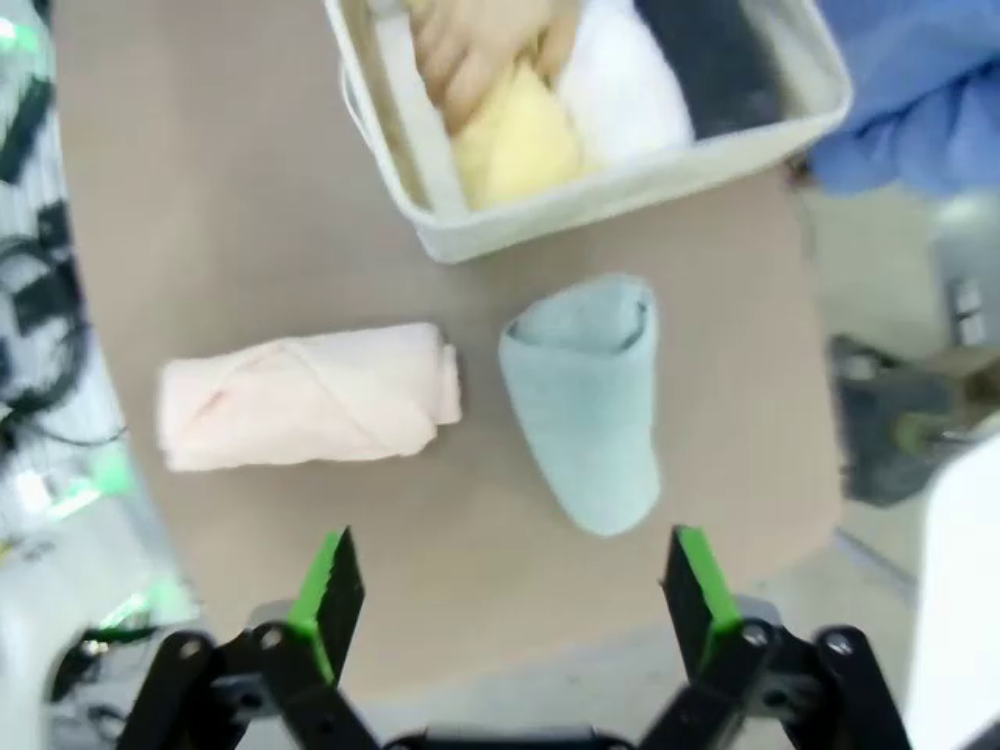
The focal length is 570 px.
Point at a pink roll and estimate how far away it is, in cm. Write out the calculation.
Position in the image: (360, 394)
Endpoints: (300, 338), (314, 458)
Size in the image = sqrt((314 - 300)^2 + (458 - 338)^2) = 121 px
Physical size: about 8.0 cm
Depth = focal length * physical size / size in the image = 570 * 8.0 / 121 = 37.7 cm
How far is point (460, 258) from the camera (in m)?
0.398
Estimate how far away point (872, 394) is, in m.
1.038
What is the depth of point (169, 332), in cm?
40.8
